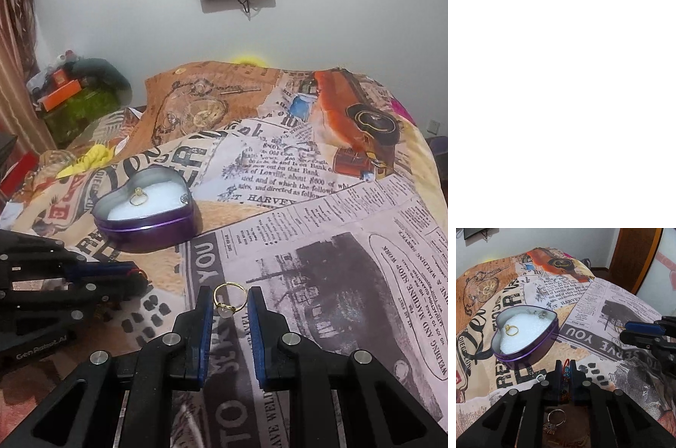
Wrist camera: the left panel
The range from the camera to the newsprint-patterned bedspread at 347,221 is 189 mm.
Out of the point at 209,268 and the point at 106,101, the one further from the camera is the point at 106,101.
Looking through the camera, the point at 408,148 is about 395 mm away.
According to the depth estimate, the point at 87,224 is 261 mm from the camera.
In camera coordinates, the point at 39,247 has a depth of 134 mm.
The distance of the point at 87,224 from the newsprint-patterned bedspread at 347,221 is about 290 mm.
